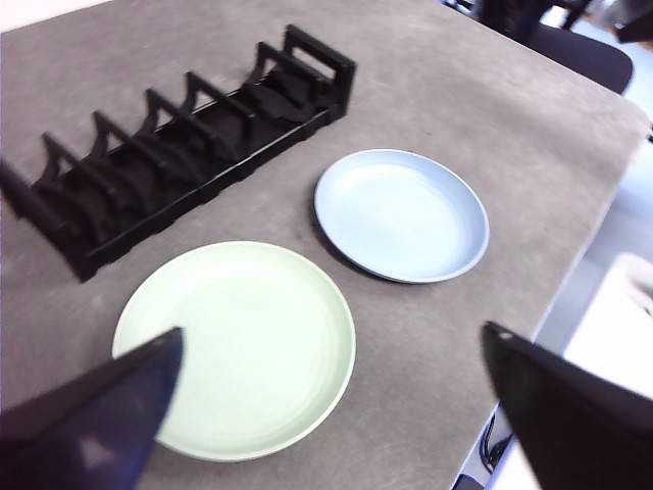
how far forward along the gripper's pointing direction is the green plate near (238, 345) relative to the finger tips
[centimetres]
That'd be 24.1 centimetres.

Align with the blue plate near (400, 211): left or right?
Pretty sure it's right.

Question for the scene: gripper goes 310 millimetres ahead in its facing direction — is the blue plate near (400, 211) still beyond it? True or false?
True

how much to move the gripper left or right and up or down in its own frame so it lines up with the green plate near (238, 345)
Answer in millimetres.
Move 86 millimetres to the left and 156 millimetres down.

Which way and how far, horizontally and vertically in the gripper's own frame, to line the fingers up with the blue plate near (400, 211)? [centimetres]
To center the blue plate near (400, 211) on the tool axis, the gripper moves 7.9 centimetres to the right and 8.4 centimetres down.

